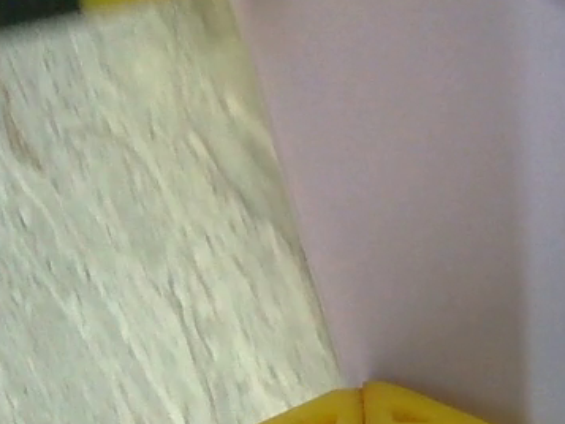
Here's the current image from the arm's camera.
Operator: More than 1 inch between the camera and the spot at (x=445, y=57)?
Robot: yes
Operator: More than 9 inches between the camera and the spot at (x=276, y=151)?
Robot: no
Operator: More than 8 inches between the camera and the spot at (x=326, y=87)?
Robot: no
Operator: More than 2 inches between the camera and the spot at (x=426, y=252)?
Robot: yes
